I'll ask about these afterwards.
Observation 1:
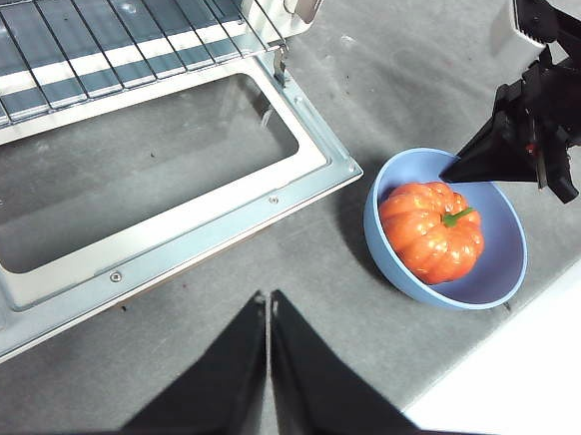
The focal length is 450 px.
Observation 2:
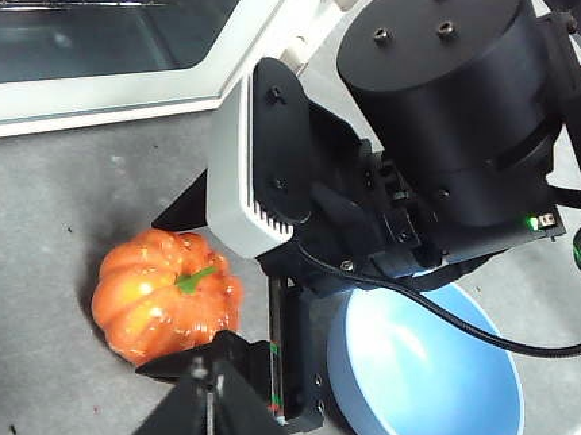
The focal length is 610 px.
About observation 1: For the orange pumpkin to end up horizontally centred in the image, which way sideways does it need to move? left
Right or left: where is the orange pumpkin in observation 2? left
